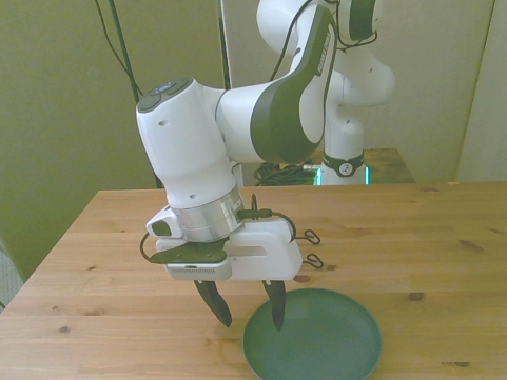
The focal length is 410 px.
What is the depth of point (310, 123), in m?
0.463
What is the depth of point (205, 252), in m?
0.542
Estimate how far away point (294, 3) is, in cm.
56.8
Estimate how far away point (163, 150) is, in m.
0.441
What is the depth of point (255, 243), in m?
0.498
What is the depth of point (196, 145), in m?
0.444
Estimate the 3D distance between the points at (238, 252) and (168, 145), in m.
0.159
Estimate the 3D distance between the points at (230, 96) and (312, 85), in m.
0.100
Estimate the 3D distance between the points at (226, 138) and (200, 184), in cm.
7.2
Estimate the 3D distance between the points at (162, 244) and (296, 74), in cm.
28.0
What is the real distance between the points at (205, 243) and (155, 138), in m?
0.143
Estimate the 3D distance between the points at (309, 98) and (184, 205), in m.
0.187
